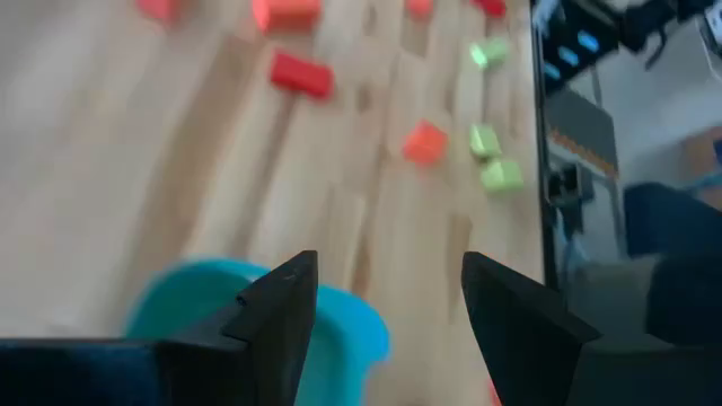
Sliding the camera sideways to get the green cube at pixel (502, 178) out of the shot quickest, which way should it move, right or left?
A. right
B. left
B
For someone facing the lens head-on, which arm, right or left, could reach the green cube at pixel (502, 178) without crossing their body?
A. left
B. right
A
